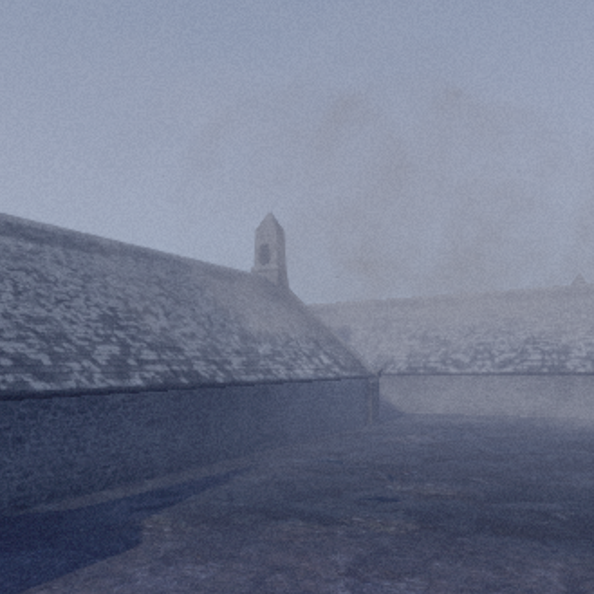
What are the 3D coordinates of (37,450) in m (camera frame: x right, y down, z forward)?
(-6.52, 3.88, 13.56)

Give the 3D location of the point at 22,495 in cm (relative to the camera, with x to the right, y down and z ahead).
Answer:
(-670, 487, 1303)

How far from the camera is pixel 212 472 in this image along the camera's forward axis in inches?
716

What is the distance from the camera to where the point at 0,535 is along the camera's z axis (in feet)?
35.9

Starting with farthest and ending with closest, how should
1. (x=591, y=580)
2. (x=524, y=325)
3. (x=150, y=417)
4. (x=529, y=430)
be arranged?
1. (x=524, y=325)
2. (x=529, y=430)
3. (x=150, y=417)
4. (x=591, y=580)

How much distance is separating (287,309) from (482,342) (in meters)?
16.5

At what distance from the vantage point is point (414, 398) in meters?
42.0

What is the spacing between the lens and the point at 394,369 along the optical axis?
4308cm

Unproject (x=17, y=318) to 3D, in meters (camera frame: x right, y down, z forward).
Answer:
(-7.96, 0.69, 15.84)

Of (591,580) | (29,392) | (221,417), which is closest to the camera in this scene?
(591,580)

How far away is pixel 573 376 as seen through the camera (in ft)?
123

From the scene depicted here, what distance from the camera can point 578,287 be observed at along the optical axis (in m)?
44.0

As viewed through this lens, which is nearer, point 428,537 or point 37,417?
point 428,537

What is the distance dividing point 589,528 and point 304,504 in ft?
20.3

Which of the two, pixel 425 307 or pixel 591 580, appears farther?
pixel 425 307

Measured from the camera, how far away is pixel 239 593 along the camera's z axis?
26.8 ft

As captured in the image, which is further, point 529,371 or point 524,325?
point 524,325

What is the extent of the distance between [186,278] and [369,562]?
1989 cm

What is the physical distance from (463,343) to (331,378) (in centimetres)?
1748

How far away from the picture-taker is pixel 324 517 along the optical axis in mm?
12645

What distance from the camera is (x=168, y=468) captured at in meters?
17.8

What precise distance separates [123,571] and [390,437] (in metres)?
19.8

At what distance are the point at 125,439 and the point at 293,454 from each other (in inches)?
311
